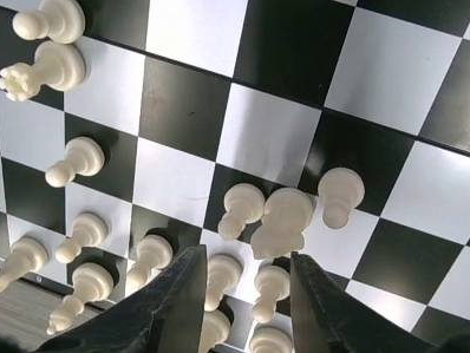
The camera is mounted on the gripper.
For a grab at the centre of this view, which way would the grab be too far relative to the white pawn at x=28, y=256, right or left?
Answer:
right
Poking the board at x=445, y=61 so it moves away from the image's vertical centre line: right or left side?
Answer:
left
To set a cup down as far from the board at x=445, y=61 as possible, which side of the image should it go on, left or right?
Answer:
left
